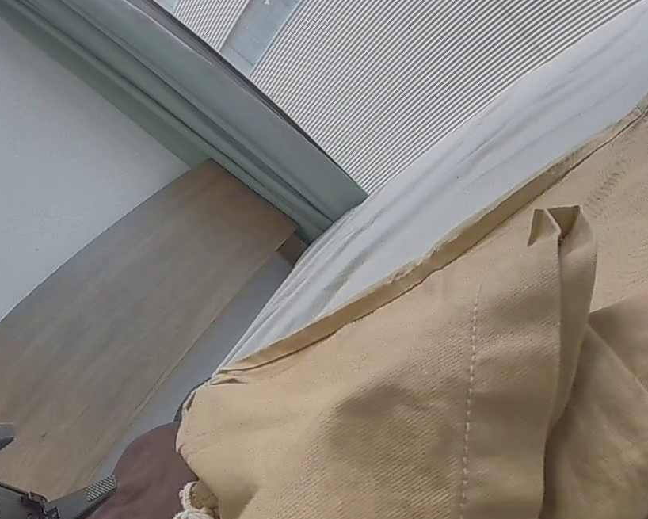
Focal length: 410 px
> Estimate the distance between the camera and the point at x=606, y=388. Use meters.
Approximately 0.085 m
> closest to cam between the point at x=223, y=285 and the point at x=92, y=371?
The point at x=92, y=371
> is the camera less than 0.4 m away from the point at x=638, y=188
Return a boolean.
True
